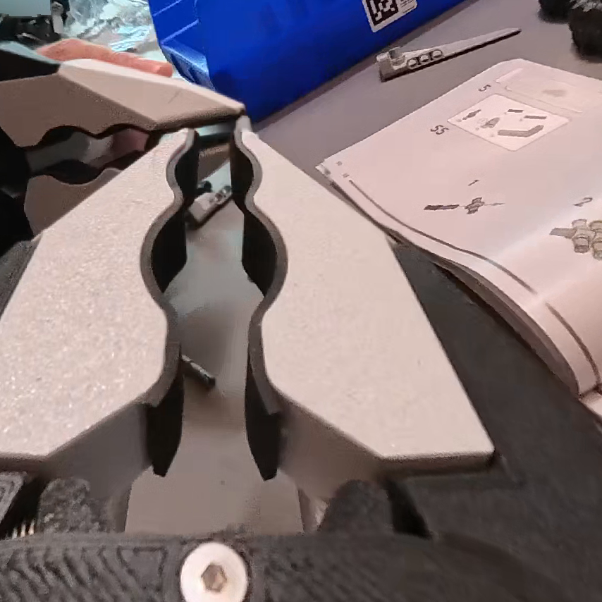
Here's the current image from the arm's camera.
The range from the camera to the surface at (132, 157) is 7.7 in.
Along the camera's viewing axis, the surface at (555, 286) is 6.9 in out.
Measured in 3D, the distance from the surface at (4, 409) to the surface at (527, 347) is 6.6 in.
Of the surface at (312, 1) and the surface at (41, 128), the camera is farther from the surface at (312, 1).
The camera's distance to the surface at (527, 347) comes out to 7.9 in.
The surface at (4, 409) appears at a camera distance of 2.7 in.
